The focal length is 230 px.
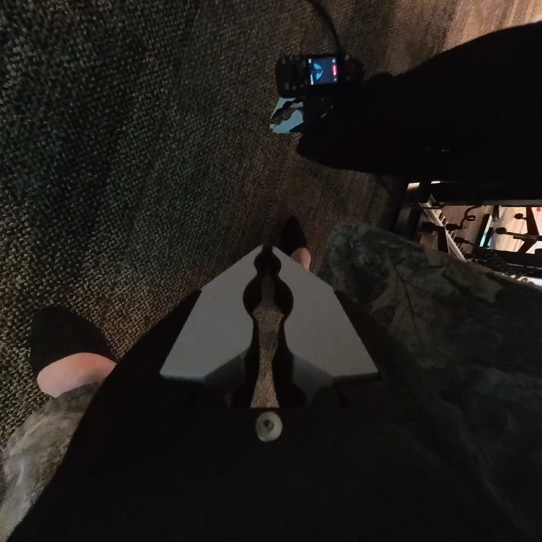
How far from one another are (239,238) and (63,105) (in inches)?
12.74

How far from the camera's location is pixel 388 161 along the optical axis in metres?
0.373

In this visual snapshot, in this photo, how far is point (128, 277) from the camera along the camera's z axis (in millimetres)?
393

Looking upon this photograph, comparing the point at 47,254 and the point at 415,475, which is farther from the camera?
the point at 47,254

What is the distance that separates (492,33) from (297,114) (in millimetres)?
257

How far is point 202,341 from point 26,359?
1.453 feet

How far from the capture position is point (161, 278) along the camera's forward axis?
1.391 ft

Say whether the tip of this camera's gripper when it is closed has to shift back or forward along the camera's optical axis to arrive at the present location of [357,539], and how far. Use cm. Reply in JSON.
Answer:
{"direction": "back", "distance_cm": 11.6}

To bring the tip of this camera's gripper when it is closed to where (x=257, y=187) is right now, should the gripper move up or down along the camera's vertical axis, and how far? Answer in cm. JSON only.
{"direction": "up", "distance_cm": 16.9}

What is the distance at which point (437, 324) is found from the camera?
0.257 meters

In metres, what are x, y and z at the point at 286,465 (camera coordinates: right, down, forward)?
(0.003, 0.038, 0.044)

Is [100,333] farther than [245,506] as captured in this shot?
Yes

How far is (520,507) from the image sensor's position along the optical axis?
174 mm

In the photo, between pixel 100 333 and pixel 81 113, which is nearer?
pixel 81 113

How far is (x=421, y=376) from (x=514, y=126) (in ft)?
1.167

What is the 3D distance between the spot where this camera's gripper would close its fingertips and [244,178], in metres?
0.377

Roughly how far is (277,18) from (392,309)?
58.6 centimetres

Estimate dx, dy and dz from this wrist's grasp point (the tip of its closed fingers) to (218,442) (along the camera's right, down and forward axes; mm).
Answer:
(-11, 51, -105)

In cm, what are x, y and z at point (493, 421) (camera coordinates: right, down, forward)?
(19.8, 13.4, 20.2)

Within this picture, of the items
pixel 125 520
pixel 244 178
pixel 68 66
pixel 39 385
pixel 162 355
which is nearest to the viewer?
pixel 125 520

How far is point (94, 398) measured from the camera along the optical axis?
6.0cm

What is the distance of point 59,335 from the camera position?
13.05 inches

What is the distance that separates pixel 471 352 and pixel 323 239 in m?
0.472

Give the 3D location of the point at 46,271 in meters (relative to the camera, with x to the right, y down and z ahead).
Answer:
(-0.325, 0.001, 0.329)

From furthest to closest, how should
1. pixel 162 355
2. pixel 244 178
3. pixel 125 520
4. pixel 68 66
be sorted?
pixel 244 178
pixel 68 66
pixel 162 355
pixel 125 520

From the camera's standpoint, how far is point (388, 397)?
2.33 inches

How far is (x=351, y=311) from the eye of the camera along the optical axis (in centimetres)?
8.6
